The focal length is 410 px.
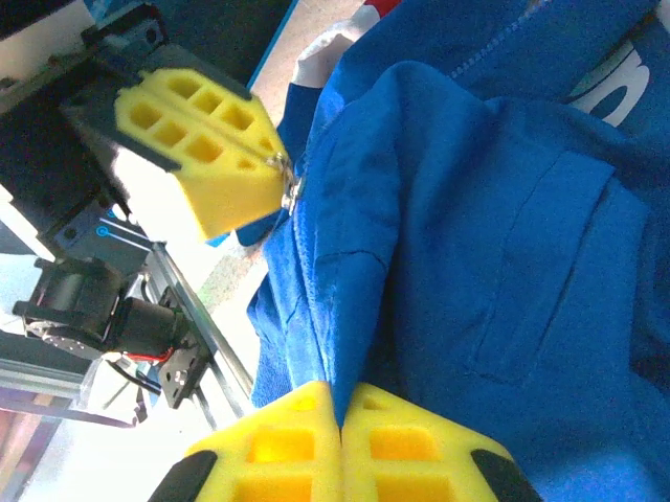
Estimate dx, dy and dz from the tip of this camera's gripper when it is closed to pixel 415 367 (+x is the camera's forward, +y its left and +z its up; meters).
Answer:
(0.021, -0.021, 0.003)

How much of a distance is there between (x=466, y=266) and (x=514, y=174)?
0.041 m

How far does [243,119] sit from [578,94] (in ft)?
0.520

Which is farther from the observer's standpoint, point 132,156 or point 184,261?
point 184,261

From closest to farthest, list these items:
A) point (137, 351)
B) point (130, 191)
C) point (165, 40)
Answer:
1. point (130, 191)
2. point (165, 40)
3. point (137, 351)

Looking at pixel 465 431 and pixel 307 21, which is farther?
pixel 307 21

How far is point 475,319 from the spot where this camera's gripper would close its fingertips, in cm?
4.7

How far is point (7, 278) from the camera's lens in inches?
14.06

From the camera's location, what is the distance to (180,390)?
396 mm

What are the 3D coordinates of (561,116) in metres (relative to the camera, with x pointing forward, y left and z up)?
(0.164, -0.091, 0.056)

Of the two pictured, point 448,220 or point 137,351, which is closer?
point 448,220

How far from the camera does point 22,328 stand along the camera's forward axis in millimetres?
375

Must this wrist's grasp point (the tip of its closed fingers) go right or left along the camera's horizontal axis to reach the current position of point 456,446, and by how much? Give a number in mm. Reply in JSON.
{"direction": "right", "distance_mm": 17}

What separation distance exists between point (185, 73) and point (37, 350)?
80.3 centimetres

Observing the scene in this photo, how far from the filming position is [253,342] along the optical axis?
0.352 meters

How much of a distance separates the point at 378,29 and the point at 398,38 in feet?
0.047

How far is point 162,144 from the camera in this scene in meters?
0.139

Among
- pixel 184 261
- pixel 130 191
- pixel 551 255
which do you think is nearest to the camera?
pixel 551 255

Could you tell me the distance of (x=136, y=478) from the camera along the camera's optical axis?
0.410m

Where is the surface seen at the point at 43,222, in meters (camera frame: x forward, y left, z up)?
(0.154, 0.111, 0.013)

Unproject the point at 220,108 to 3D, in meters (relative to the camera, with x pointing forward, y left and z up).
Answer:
(0.149, 0.042, 0.054)

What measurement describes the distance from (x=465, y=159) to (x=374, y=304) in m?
0.069

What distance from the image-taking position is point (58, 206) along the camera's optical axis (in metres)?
0.158

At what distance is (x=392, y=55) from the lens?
0.815ft

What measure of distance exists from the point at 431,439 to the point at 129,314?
1.363ft

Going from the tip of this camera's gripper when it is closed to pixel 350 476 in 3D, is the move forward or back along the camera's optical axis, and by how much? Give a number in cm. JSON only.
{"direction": "back", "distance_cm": 3.6}

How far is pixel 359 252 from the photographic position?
0.102 m
